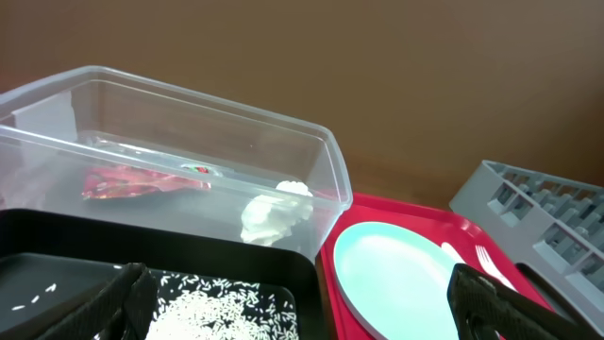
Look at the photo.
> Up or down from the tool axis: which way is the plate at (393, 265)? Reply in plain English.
For pointing at the plate at (393, 265), the required vertical shift in the gripper's own frame is down.
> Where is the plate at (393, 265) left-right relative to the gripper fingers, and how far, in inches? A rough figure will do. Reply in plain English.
The off-center distance of the plate at (393, 265) from the gripper centerline is 4 inches to the right.
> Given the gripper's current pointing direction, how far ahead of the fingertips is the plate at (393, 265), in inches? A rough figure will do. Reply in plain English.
Measured along the approach axis, the fingertips are short of the plate at (393, 265) by 9 inches.
